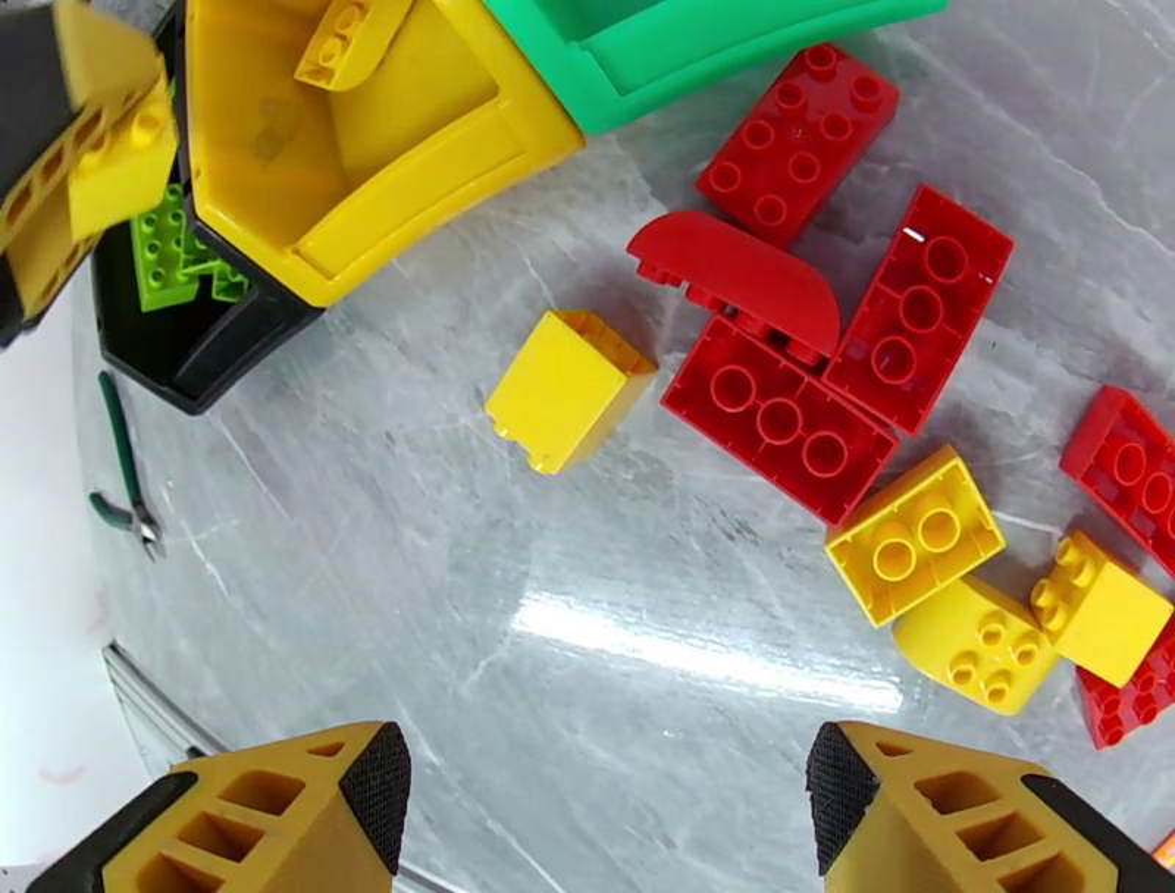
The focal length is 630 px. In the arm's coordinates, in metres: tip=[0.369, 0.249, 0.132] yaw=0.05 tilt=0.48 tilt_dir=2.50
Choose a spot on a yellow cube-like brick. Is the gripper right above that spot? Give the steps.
Yellow cube-like brick: at (570, 389)
Where the gripper would land: (751, 537)
Error right in the picture ≈ -0.049 m
Error up in the picture ≈ 0.049 m
Picture right, in the arm's axes = (cos(yaw), sin(yaw)) = (cos(0.05), sin(0.05)) = (0.999, 0.050)
Picture up, in the arm's axes = (-sin(yaw), cos(yaw)) = (-0.050, 0.999)
Move = error right · picture right + error up · picture up = -0.049 · (0.999, 0.050) + 0.049 · (-0.050, 0.999) = (-0.051, 0.047) m
Target = tip + move = (0.369, 0.249) + (-0.051, 0.047) = (0.318, 0.296) m
Length of the move = √((-0.051)² + 0.047²) = 0.069 m
Lined up (within 0.02 m)? 0.069 ≥ 0.02, so no
